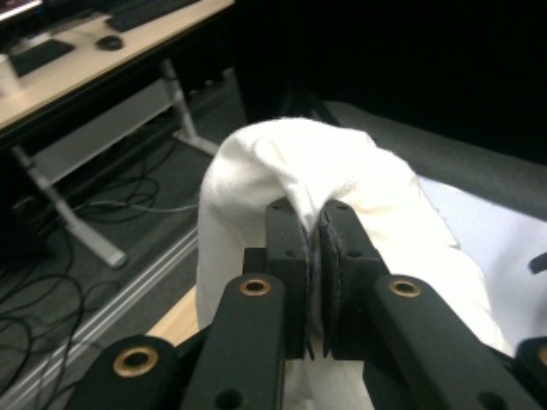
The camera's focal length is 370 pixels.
Question: which one is more distant the point at x=252, y=385 or the point at x=84, y=250
Answer: The point at x=84, y=250

Question: Looking at this photo, is the point at x=7, y=161 or the point at x=204, y=142 farther from where the picture was taken?
Answer: The point at x=204, y=142

Question: I want to know how far the point at x=450, y=115 is from the camera. A rough figure will do.
Answer: 5 ft

Question: What is the depth value of the point at x=299, y=86? A rough figure will do.
Answer: 6 ft

